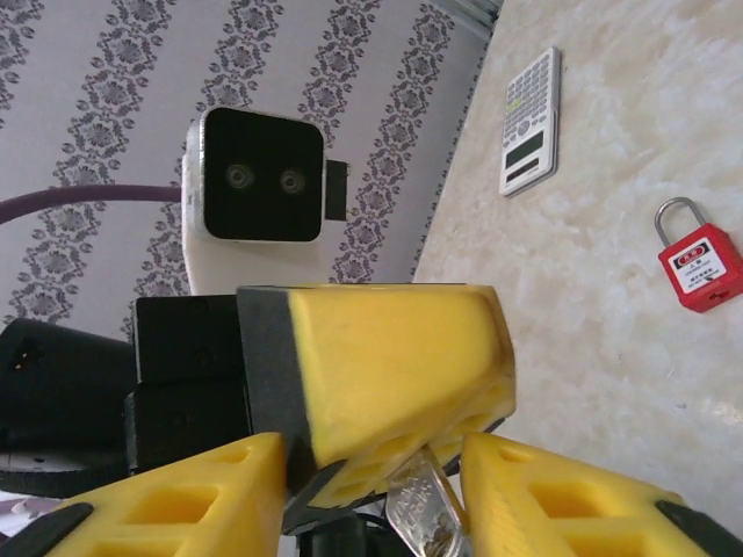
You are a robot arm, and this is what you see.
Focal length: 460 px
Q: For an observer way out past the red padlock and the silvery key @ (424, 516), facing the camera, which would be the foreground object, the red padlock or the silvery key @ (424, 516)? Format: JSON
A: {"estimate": "the red padlock"}
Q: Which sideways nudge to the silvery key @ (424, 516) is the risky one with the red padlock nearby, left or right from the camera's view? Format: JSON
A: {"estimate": "right"}
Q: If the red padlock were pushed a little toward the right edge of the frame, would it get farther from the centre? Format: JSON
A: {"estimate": "yes"}
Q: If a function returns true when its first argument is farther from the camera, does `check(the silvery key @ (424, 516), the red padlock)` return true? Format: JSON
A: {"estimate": "no"}
